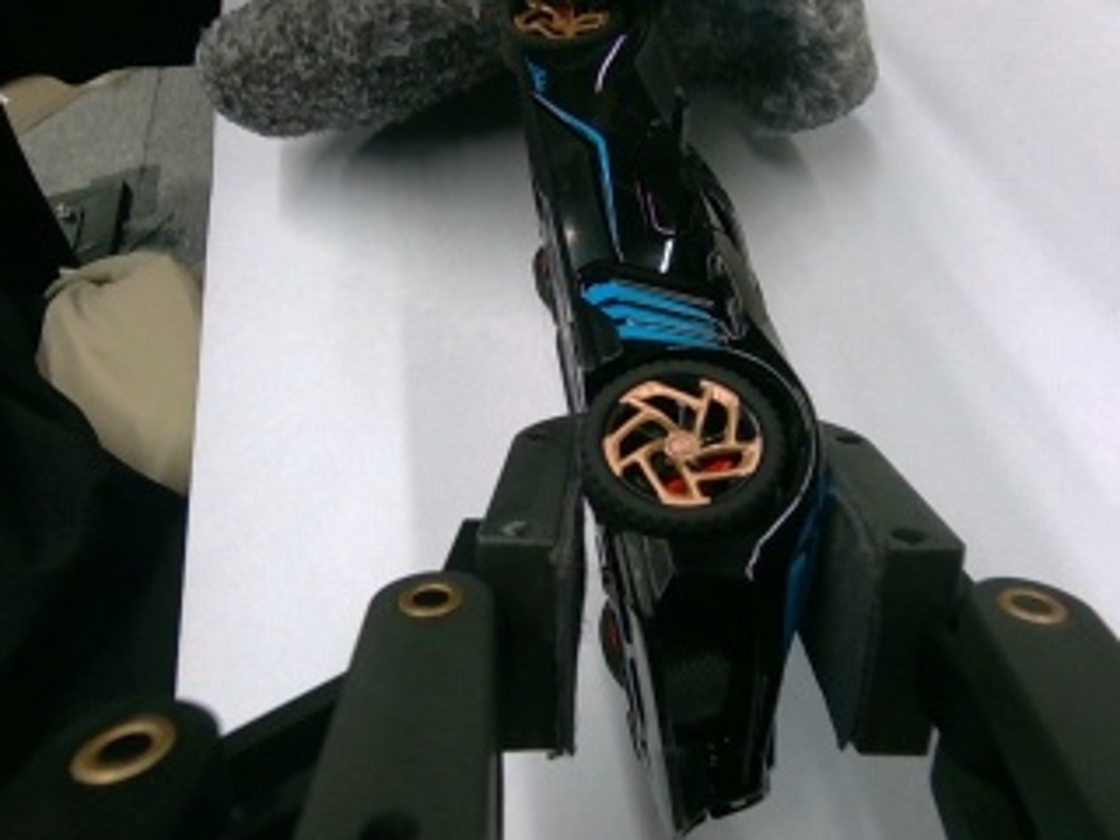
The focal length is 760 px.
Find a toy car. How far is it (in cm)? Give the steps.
Position in the image: (698, 446)
Edge pixels: (582, 419), (795, 380)
Apparent size = √((795 − 582)² + (419 − 380)²) = 217 px
Actual size ≈ 2.4 cm
Distance from the camera = focal length × actual size / apparent size = 760 × 2.4 / 217 = 8.4 cm
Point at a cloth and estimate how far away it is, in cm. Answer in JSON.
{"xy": [120, 323], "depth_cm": 32.1}
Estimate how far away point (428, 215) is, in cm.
20.6
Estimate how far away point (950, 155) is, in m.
0.203
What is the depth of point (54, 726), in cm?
21.5
